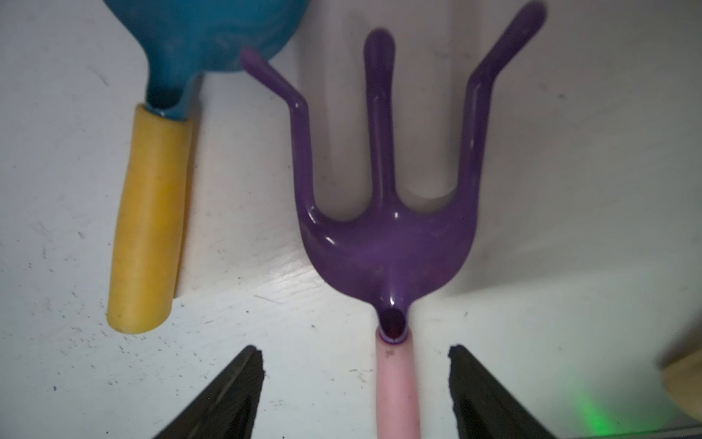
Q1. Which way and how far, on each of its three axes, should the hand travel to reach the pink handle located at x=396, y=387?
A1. Shift 0.8 in right, 1.2 in down and 0.3 in forward.

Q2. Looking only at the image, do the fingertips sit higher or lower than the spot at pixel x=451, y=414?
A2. In the image, the fingertips appear higher than the spot at pixel x=451, y=414.

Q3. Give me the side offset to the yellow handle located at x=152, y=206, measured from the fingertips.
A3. Maybe 3.0 in left.

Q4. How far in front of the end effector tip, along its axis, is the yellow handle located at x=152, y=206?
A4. 0.9 in forward.

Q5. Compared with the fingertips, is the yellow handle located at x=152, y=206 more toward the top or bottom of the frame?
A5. The yellow handle located at x=152, y=206 is nearer the top of the frame than the fingertips.

